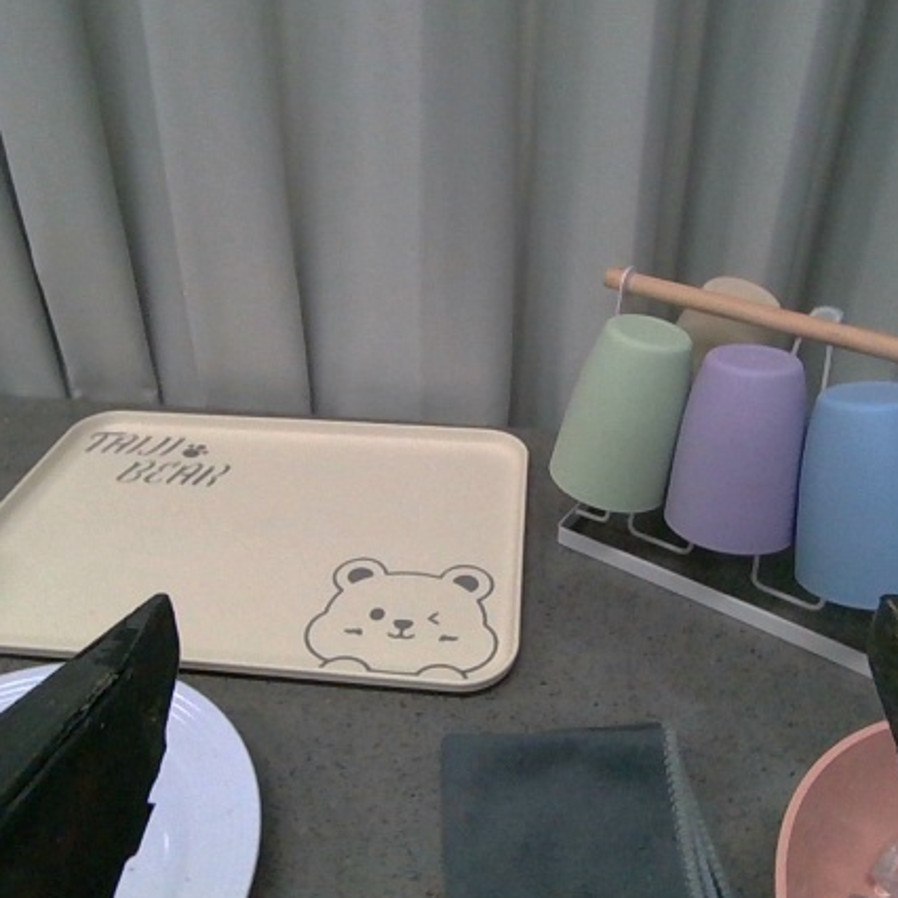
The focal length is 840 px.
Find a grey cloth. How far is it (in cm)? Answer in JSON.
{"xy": [565, 823], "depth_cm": 38.4}
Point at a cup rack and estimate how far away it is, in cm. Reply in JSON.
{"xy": [762, 595], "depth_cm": 51.7}
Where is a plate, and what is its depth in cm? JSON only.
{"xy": [190, 871], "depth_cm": 35.7}
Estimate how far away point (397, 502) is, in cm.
62.5
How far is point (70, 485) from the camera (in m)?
0.649
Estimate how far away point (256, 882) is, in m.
0.373
